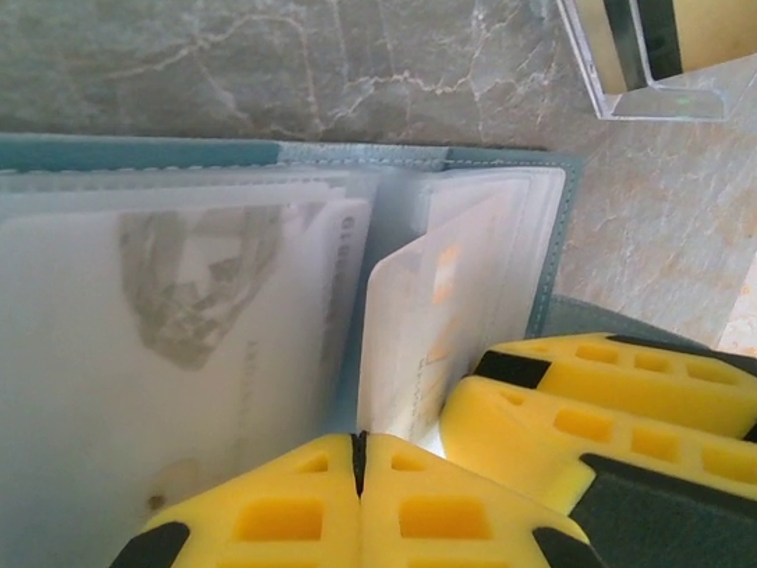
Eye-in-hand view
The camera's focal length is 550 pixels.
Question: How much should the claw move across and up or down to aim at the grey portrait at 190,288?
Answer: The move is 22 millimetres left and 38 millimetres up.

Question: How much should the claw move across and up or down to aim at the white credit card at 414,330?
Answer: The move is 10 millimetres right and 15 millimetres up.

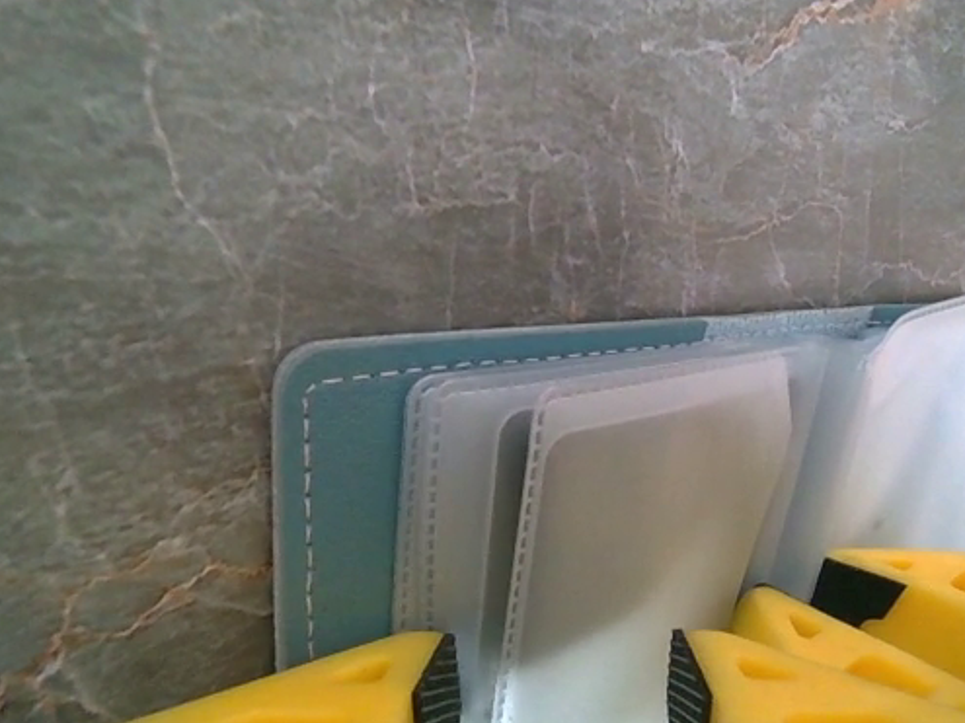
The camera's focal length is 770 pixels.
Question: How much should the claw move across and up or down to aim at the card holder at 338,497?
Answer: The move is 24 millimetres left and 25 millimetres up.

